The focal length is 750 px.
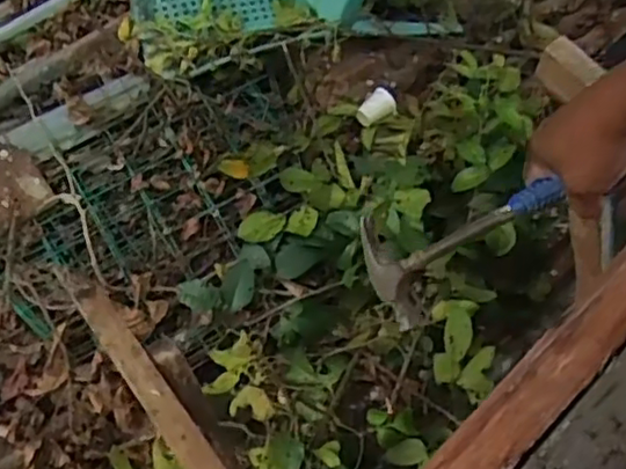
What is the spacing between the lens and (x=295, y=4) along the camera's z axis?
2349mm

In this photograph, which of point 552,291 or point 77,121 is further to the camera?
point 77,121

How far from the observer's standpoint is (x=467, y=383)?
146.3 cm

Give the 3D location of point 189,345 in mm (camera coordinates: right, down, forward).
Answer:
(-308, 278, 1877)

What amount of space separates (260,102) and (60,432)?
1.037 meters

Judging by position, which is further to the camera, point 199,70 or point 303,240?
point 199,70

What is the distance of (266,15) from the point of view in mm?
2359

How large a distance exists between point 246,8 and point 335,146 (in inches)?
23.80

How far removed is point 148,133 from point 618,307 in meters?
1.742

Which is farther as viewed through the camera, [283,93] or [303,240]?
[283,93]

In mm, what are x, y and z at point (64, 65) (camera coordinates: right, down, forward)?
(-761, -518, 2335)

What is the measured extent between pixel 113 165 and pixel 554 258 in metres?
1.220

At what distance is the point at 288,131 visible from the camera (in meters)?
2.121

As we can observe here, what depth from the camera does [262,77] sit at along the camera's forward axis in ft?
7.046

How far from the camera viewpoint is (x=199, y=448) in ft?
3.308

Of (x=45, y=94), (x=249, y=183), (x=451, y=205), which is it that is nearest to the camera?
(x=451, y=205)

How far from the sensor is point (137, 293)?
6.324ft

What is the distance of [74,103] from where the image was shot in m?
2.284

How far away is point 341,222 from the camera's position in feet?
6.254

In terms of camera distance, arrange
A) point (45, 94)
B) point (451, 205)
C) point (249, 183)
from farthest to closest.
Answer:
point (45, 94)
point (249, 183)
point (451, 205)

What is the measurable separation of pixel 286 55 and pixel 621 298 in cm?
160.5

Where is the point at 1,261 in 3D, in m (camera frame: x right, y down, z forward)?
(-0.791, 0.068, 1.921)

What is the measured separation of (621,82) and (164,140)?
1764 mm
